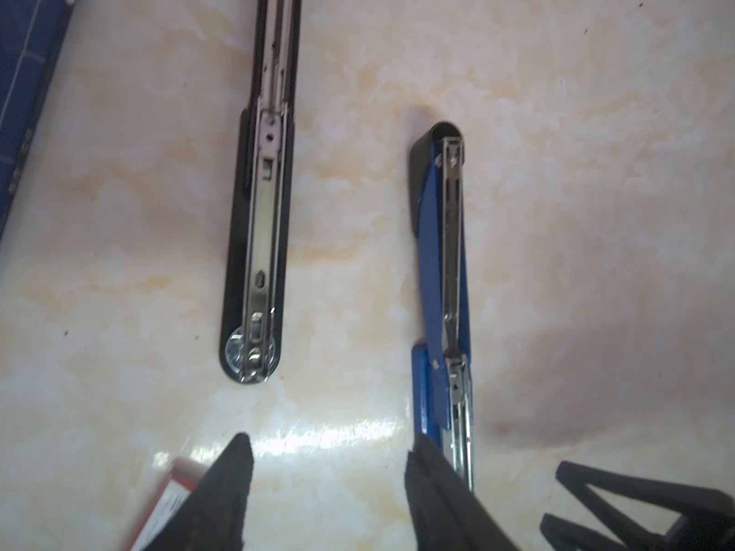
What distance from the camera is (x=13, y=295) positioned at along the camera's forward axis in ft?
0.454

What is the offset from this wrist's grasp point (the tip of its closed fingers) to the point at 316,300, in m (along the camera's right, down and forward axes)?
(-0.022, -0.035, 0.107)

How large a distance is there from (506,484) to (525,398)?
0.068 metres

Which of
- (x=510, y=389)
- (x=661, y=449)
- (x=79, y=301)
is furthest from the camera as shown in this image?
(x=661, y=449)

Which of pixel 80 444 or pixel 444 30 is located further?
pixel 444 30

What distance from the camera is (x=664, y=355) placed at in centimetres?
33.3

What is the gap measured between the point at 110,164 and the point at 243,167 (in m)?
0.072

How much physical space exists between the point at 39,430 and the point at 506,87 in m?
0.365

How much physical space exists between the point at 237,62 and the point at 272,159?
0.222 feet

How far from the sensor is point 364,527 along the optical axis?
222 millimetres

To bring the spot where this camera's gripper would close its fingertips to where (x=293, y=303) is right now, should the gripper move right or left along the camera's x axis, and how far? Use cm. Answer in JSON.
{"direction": "left", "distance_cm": 3.6}

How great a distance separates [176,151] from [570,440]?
0.371 meters

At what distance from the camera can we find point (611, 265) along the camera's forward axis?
30.0 cm

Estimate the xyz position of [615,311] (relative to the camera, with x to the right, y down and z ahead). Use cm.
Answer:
(21.7, 3.0, 30.5)

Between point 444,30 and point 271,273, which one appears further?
point 444,30

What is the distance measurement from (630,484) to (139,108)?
14.28 inches

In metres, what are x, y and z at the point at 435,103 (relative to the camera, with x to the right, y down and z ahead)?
(0.046, -0.114, 0.226)

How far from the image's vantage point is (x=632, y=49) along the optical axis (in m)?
0.294

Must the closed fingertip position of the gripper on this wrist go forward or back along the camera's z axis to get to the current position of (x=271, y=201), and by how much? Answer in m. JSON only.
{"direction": "forward", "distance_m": 0.067}

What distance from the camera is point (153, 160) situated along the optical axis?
16.0 cm

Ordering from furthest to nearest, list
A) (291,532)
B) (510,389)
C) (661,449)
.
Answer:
(661,449), (510,389), (291,532)

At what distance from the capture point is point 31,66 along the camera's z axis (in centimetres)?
13.1

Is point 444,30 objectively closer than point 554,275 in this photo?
Yes

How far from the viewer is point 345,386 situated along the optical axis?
0.211m

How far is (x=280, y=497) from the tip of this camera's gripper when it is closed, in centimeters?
14.3

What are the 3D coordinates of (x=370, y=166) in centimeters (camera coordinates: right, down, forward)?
(0.1, -6.9, 21.0)

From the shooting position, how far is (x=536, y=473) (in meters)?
0.281
